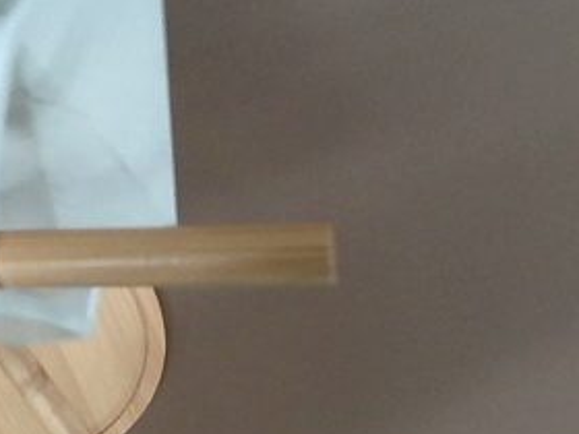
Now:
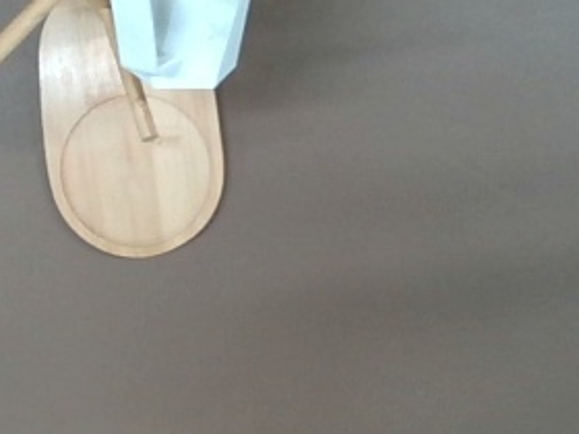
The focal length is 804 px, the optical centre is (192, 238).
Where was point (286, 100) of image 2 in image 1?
[221, 177]
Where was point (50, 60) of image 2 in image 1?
out of view
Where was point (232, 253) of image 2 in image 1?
[201, 410]
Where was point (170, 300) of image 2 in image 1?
out of view
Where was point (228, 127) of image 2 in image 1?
hidden
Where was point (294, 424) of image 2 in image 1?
out of view
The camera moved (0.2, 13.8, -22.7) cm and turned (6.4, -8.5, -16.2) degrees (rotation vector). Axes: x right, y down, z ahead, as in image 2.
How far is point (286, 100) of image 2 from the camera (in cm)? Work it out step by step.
In image 1: (221, 177)
Lens distortion: small
With the camera's turn undone = (221, 177) rotated by (-6.4, 8.5, 16.2) degrees = (344, 293)
Shift in y = 293 - 100 = 193 px
Pixels from centre = 293 - 238 = 55 px
Depth = (focal length · move down - pixels from centre · move ahead) / shift = (804 · 13.8 - 55 · (-22.7)) / 193 = (11095.2 - (-1248.5)) / 193 = 12343.7 / 193 = 64.0 cm
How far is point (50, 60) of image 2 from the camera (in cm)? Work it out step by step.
In image 1: out of view, so can't triangulate
Depth ≈ 61.7 cm
